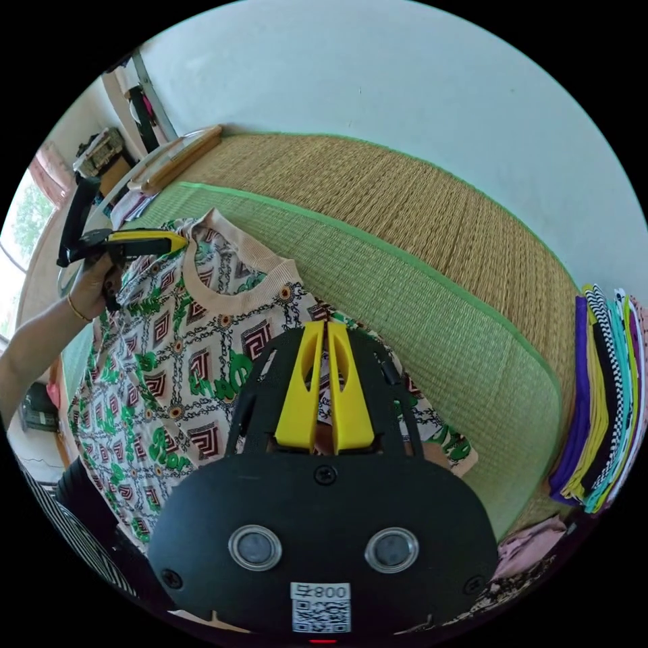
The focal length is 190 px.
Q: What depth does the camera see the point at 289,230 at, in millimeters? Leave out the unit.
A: 250
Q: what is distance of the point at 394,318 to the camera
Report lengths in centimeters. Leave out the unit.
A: 20.7
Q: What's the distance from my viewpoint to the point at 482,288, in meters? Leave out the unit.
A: 0.210
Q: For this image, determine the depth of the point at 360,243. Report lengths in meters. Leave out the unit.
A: 0.235
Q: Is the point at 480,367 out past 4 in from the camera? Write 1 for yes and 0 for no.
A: 1
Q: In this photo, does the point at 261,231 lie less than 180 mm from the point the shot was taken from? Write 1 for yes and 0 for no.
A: 0
